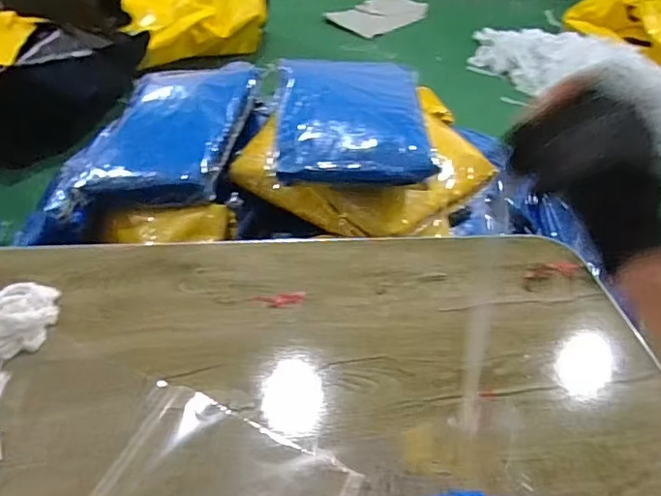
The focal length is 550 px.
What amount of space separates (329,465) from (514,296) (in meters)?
0.327

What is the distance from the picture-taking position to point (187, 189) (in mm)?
874

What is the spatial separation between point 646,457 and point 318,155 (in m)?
0.535

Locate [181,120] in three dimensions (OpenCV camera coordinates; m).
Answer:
(-0.255, -0.217, 0.937)

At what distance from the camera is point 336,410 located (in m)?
0.543

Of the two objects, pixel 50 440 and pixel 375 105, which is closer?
pixel 50 440

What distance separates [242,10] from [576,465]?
209.4cm

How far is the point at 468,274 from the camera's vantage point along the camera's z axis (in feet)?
2.351

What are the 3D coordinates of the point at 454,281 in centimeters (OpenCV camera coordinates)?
(16.0, 4.3, 70.6)

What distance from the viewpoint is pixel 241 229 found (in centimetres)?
98.6

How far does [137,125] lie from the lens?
946 mm

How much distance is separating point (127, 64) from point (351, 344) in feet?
4.744

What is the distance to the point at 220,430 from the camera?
1.696 feet

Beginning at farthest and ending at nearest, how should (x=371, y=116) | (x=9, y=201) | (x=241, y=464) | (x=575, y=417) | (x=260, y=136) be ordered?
(x=9, y=201)
(x=260, y=136)
(x=371, y=116)
(x=575, y=417)
(x=241, y=464)

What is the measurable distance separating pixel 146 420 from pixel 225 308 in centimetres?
16.0

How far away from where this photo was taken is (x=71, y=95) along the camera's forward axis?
62.73 inches

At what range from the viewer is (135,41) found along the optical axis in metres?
1.730

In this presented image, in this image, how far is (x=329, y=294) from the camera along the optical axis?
66.5 centimetres

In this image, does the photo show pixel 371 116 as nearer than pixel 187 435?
No

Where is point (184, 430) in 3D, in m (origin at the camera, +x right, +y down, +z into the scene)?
(-0.136, 0.170, 0.512)

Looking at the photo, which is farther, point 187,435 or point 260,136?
point 260,136

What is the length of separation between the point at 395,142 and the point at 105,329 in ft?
1.562

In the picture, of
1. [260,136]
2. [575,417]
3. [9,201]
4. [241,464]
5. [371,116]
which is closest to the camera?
[241,464]
